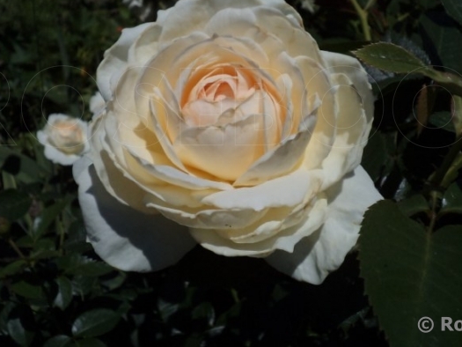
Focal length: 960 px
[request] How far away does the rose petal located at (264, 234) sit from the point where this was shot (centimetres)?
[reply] Roughly 28.7 cm
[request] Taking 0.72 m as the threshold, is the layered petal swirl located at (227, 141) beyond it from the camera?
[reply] No
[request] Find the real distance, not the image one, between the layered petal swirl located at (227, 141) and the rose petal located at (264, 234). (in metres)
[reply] Roughly 0.030 m
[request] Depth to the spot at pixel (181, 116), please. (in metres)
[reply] Roughly 0.300 m
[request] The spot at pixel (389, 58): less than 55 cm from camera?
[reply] Yes
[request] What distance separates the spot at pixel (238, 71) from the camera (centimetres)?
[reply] Roughly 31.1 cm
